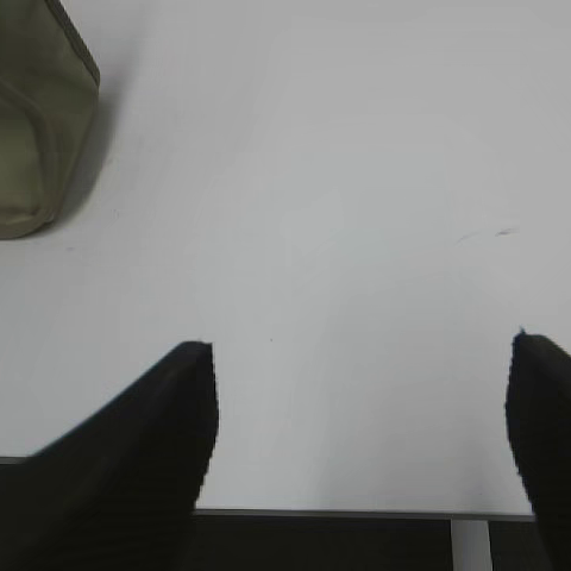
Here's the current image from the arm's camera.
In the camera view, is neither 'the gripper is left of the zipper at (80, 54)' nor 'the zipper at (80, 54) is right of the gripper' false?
No
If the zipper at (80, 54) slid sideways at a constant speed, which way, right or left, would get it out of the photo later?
Right
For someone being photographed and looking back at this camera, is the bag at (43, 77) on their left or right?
Right
